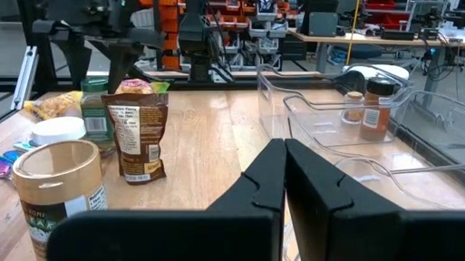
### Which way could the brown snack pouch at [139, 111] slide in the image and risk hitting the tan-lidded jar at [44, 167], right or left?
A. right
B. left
B

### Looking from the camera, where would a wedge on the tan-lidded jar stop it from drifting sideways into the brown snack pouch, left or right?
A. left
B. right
B

